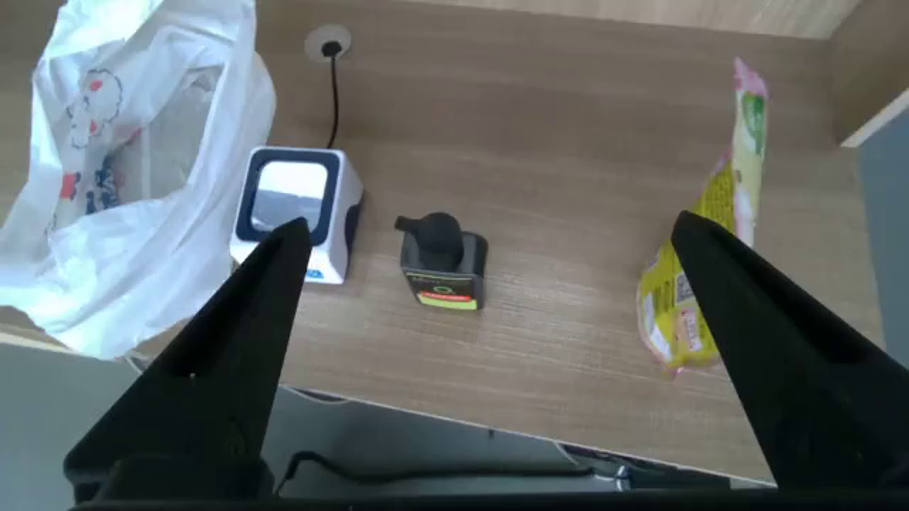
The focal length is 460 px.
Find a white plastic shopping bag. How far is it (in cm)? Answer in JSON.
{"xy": [121, 156], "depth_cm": 51.2}
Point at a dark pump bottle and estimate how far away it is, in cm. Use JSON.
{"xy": [443, 263], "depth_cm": 35.0}
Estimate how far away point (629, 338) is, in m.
0.429
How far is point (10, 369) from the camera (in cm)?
113.8
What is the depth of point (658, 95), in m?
0.517
